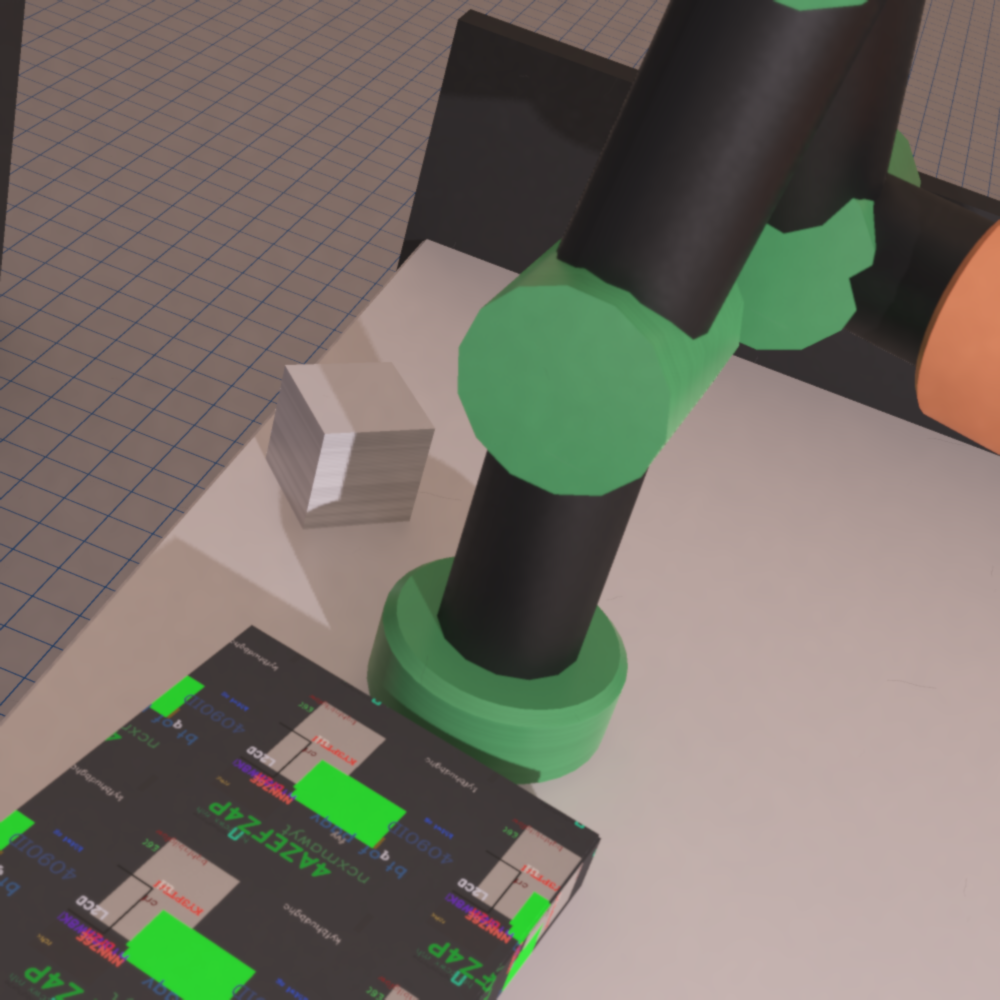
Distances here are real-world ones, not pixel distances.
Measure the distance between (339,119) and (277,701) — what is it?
2271mm

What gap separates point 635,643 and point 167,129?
203.9cm

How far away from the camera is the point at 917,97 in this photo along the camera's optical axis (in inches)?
138.54

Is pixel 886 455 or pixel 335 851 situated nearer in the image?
pixel 335 851

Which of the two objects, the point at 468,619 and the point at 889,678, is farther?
the point at 889,678

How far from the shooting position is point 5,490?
5.701 ft

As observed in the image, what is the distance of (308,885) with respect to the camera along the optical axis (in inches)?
18.76

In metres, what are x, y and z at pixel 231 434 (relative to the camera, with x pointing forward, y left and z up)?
(1.919, 0.310, 0.076)

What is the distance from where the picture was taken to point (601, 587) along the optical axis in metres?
0.548

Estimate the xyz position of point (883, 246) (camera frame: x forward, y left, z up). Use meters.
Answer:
(0.516, -0.119, 0.079)

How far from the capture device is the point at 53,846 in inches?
18.30

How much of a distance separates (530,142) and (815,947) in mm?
439

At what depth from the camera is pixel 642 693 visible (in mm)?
619

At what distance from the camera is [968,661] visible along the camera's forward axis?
0.688 m

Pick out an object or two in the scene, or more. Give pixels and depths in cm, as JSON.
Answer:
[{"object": "block", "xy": [348, 444], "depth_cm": 62.9}]

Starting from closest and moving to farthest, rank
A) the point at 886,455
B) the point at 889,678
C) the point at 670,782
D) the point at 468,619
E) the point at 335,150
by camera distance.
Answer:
the point at 468,619
the point at 670,782
the point at 889,678
the point at 886,455
the point at 335,150

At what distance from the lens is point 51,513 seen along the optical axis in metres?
1.727
